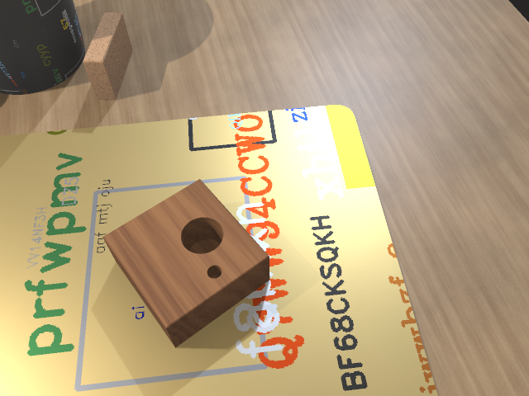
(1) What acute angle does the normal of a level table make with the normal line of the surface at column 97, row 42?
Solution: 0 degrees
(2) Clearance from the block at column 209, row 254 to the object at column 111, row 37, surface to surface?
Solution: 11.9 cm
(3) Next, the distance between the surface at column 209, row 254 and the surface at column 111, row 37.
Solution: 18.9 cm
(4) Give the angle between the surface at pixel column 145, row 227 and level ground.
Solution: 0 degrees
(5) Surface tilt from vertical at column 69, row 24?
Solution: 3 degrees
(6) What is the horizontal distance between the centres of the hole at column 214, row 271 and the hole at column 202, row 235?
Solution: 2.3 cm
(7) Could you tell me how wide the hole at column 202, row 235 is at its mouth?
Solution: 2.3 cm
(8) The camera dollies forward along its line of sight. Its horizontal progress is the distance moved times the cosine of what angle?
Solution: 55 degrees
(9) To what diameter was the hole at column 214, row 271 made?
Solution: 0.7 cm
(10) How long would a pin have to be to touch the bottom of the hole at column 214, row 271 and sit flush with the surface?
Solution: 1.1 cm
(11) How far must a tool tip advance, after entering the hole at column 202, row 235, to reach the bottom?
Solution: 2.4 cm
